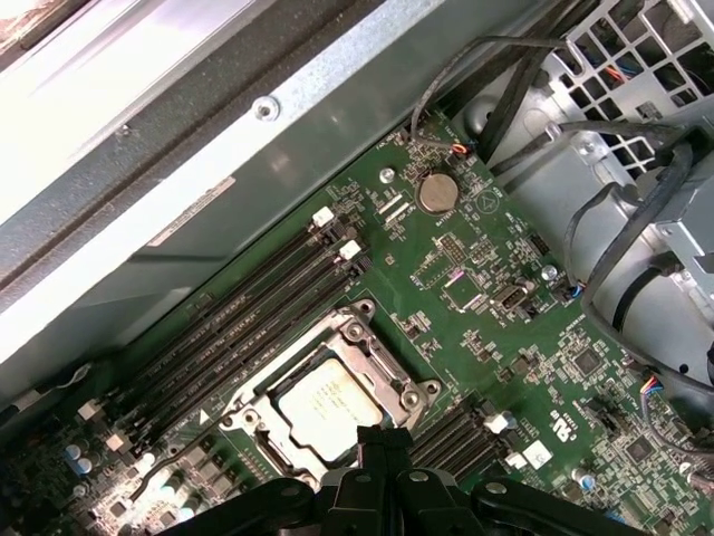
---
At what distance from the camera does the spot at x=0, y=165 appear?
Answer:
24.0 cm
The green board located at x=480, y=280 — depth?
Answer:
23.4 cm
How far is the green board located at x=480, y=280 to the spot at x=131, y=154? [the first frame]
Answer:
19.0 cm
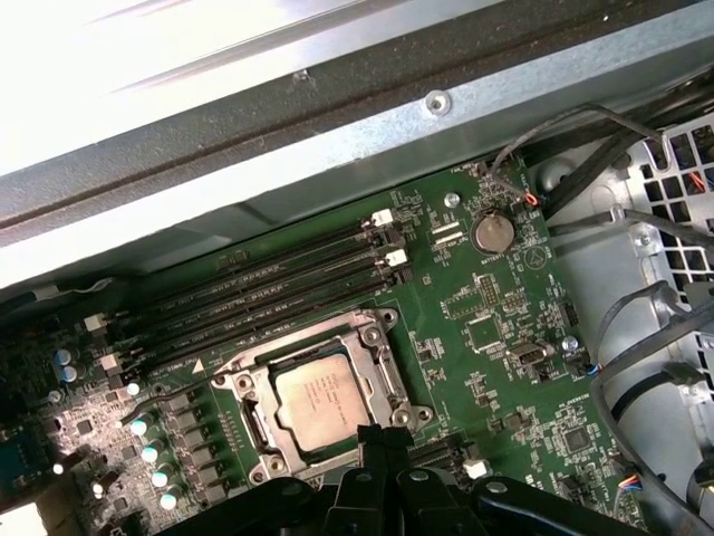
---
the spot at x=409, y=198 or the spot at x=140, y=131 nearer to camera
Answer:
the spot at x=140, y=131
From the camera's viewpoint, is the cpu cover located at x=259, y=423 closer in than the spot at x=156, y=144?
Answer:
nope
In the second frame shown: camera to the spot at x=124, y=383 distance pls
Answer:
21.1 cm
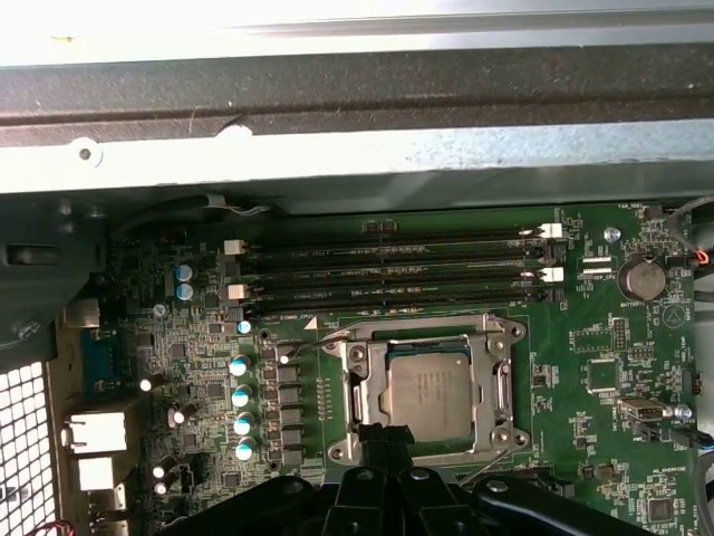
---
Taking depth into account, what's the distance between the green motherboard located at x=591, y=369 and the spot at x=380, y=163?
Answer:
20.7 cm
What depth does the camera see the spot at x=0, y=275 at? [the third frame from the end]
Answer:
7.9 cm
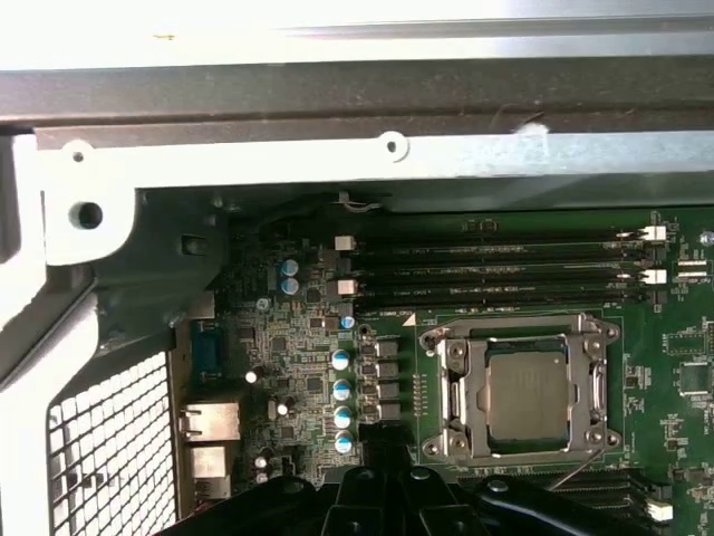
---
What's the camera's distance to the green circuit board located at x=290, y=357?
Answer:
22.1 cm
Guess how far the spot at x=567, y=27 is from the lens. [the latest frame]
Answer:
23.6 cm
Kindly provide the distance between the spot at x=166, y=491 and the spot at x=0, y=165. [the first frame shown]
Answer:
19.8 cm
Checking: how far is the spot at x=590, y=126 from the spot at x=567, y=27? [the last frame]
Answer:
21.1 cm
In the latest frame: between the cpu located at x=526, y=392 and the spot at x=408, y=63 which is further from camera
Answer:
the cpu located at x=526, y=392
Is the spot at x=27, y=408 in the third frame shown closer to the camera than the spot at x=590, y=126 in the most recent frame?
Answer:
nope
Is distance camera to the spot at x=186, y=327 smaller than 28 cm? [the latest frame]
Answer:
yep
